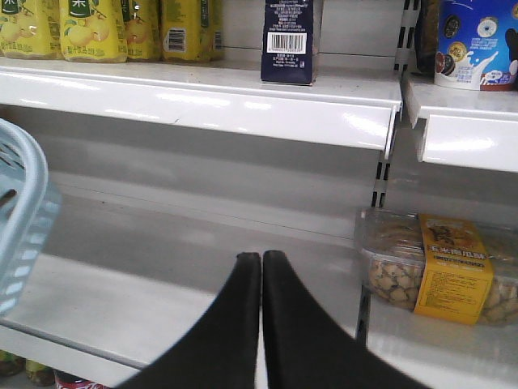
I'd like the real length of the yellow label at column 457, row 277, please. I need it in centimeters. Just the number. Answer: 14.4
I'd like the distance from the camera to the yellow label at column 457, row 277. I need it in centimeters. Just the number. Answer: 47.8
